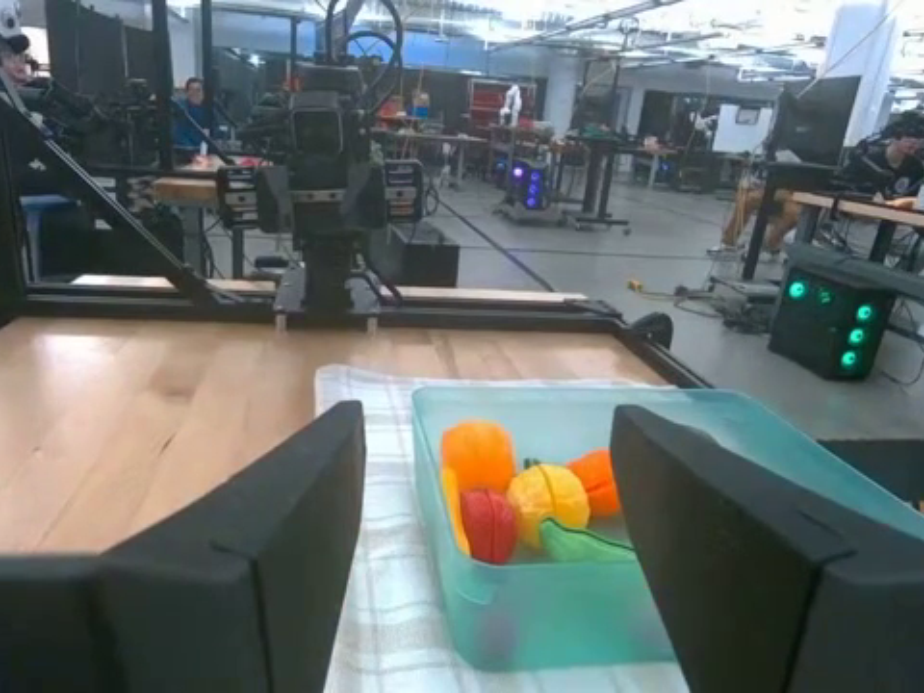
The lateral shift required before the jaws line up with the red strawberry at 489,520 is 2.5 centimetres to the right.
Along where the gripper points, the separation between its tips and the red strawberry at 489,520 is 19.7 centimetres.
